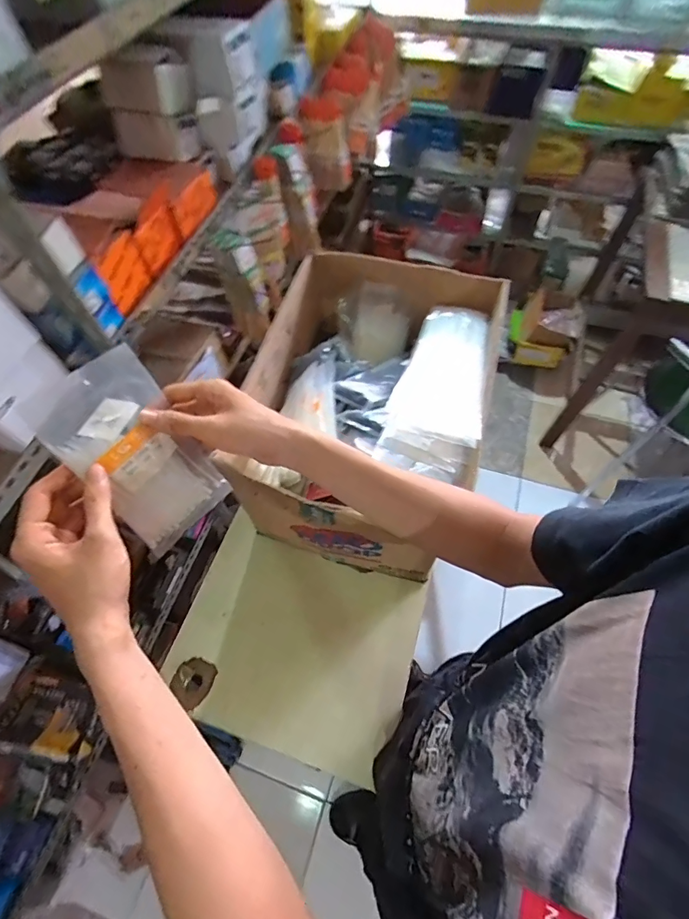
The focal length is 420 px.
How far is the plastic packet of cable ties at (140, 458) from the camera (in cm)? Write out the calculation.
Opposite edges: (68, 375), (199, 520)
True size ~ 17.1 cm
Size in the image = sqrt((199 - 68)**2 + (520 - 375)**2) = 195 px
Depth = focal length * true size / size in the image = 420 * 17.1 / 195 = 36.8 cm
